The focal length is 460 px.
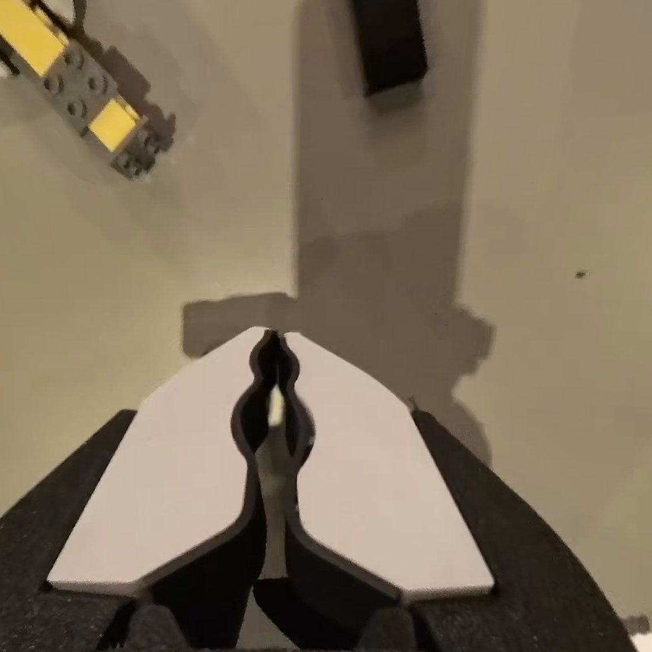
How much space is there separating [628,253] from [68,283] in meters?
0.17

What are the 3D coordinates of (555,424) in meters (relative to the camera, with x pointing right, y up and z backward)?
(0.070, -0.033, -0.151)

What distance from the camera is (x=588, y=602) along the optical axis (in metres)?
0.06

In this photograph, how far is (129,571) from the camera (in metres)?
0.06

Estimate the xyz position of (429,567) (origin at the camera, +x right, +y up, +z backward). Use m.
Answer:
(0.014, -0.035, -0.065)

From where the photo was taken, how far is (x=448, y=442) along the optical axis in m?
0.09

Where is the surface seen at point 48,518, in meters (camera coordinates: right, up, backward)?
(-0.044, -0.030, -0.065)

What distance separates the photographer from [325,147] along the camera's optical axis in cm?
14.0

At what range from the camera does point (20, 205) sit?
0.14m

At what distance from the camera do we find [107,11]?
13.4cm

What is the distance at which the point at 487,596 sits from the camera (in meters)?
0.06

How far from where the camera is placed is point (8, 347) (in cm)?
14.5

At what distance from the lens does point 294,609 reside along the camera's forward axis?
0.519 ft
